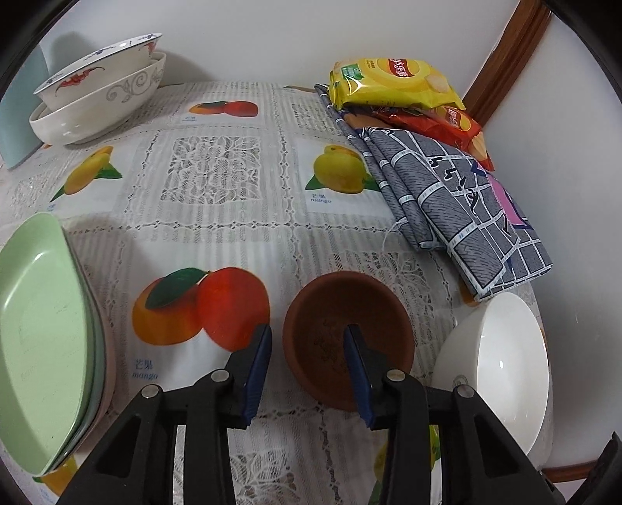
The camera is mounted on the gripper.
Query: Which lies at the greater depth: point 299,193 or point 461,355?
Result: Point 299,193
Query: Point 477,284 closer than 300 mm to the lens? Return a boolean.
Result: True
Query: Point 328,297 — depth?
Result: 125 mm
